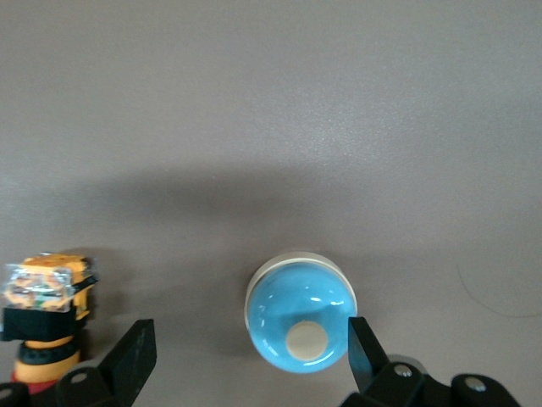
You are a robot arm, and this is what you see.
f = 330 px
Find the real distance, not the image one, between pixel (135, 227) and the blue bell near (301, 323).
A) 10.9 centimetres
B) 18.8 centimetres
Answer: A) 10.9 centimetres
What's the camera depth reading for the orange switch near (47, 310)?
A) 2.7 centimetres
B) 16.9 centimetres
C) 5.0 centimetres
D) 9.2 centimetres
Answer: B) 16.9 centimetres
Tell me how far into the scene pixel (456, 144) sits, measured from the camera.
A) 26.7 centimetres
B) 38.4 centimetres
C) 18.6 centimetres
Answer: C) 18.6 centimetres
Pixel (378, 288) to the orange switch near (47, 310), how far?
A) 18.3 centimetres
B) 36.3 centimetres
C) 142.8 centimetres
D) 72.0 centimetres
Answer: A) 18.3 centimetres
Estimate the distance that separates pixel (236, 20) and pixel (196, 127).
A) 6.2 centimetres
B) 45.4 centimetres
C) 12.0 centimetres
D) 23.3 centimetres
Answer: A) 6.2 centimetres
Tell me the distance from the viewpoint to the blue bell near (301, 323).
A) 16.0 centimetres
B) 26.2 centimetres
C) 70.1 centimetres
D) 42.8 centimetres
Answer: A) 16.0 centimetres
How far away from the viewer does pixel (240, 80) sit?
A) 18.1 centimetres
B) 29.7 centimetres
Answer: A) 18.1 centimetres
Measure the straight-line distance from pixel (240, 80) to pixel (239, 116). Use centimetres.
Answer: 2.0 centimetres
